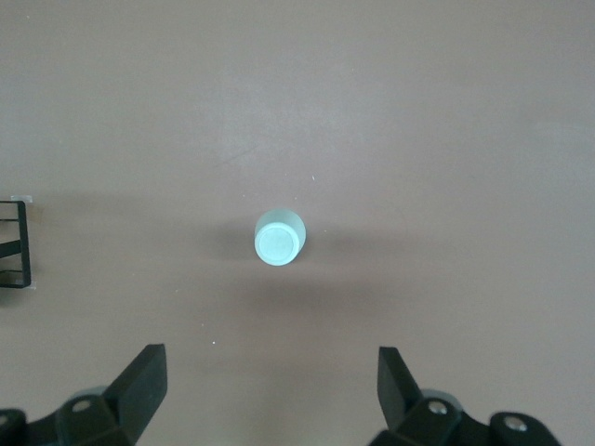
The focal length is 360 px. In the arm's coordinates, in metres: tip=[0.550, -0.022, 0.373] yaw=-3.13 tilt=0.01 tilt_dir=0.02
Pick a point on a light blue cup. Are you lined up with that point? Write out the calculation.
Light blue cup: at (280, 234)
Spot straight below the gripper: (290, 244)
Error right in the image ≈ -0.013 m
Error up in the image ≈ 0.013 m
Image right, in the arm's axes = (cos(yaw), sin(yaw)) = (cos(-3.13), sin(-3.13)) = (-1.000, -0.012)
Image up, in the arm's axes = (-sin(yaw), cos(yaw)) = (0.012, -1.000)
Move = error right · image right + error up · image up = -0.013 · (-1.000, -0.012) + 0.013 · (0.012, -1.000) = (0.013, -0.013) m
Goal = tip + move = (0.550, -0.022) + (0.013, -0.013) = (0.563, -0.035) m
Length of the move = √(0.013² + (-0.013)²) = 0.018 m
Lined up (within 0.02 m)? 0.018 < 0.02, so yes
